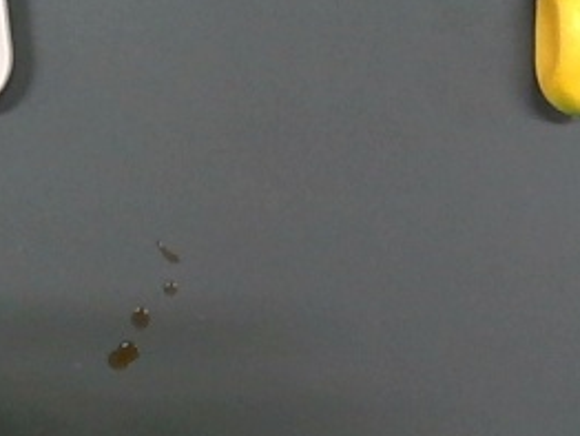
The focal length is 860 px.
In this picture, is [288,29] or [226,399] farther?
[226,399]

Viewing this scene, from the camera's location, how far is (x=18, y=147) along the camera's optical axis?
1.725 feet

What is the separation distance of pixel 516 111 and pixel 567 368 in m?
0.16

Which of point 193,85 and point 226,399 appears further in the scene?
point 226,399

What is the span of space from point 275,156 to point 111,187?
10.0cm

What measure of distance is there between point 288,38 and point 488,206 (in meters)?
0.15

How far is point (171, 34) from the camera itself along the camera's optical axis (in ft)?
1.65

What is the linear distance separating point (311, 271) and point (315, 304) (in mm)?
21

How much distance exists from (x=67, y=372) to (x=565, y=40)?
14.10 inches

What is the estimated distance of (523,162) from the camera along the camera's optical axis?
1.603 ft

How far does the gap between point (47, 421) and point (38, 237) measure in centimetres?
11.9

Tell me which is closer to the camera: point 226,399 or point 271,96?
point 271,96

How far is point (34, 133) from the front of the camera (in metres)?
0.52

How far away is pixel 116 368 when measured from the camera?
544mm

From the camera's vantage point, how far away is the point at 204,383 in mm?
538

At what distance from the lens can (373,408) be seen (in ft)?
1.73

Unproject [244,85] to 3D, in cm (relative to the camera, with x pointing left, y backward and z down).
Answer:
(2.5, -50.2, -7.7)

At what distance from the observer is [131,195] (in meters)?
0.52

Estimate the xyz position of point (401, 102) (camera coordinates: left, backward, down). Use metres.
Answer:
(-0.065, -0.492, -0.066)

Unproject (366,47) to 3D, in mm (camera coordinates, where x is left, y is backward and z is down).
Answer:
(-44, -489, -97)

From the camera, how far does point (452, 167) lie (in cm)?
49.4
